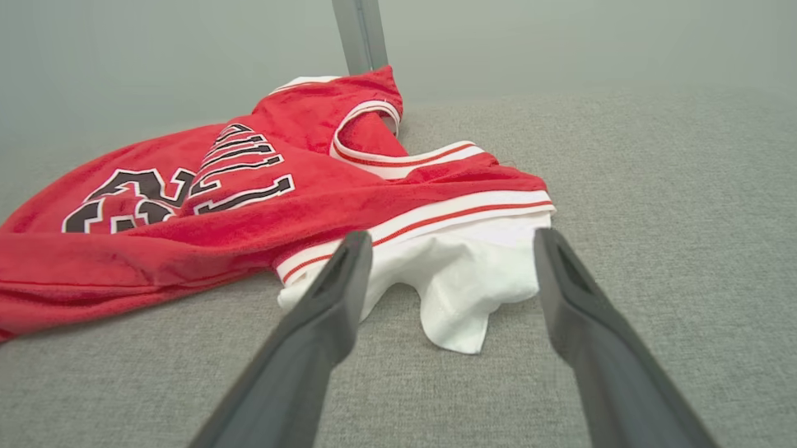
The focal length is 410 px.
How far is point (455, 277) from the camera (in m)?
0.189
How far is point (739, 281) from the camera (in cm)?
20.4
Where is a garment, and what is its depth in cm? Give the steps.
Location: (240, 194)
Opposite edges: (1, 226), (554, 206)
Apparent span = sqrt((554 - 1)**2 + (226 - 206)**2) = 553 px
Real span ~ 35.9 cm
Distance from the camera = focal length * real span / apparent span = 410 * 35.9 / 553 = 26.6 cm
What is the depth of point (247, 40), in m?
0.693
